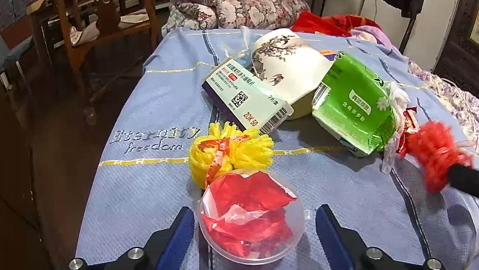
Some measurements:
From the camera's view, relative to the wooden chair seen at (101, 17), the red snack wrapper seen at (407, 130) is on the right.
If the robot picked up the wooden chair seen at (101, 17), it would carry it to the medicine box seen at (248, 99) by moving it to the right in the frame.
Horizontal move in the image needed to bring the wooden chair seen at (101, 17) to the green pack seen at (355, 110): right.
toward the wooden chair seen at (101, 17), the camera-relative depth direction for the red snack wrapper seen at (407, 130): farther
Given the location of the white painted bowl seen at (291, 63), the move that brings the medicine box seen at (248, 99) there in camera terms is 3.8 centimeters right, 3.5 centimeters up and 0.4 centimeters forward.
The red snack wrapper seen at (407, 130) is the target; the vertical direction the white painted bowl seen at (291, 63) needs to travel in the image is down.
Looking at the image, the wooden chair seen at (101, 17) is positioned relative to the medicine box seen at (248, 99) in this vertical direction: up.
